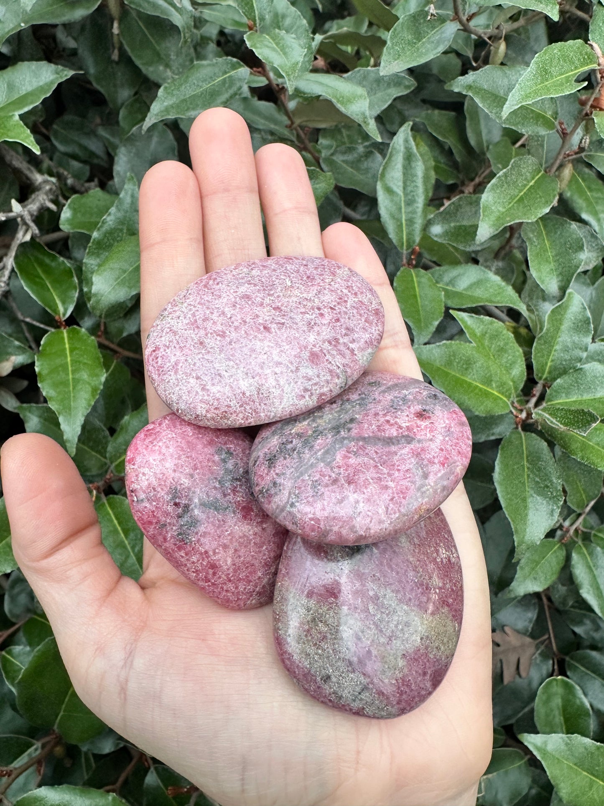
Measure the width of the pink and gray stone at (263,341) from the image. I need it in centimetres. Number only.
4.4
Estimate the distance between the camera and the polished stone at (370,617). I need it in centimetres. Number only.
28.6
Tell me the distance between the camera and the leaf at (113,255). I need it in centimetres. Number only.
32.4
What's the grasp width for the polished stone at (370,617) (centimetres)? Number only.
5.4
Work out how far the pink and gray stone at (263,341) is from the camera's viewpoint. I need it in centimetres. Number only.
29.6
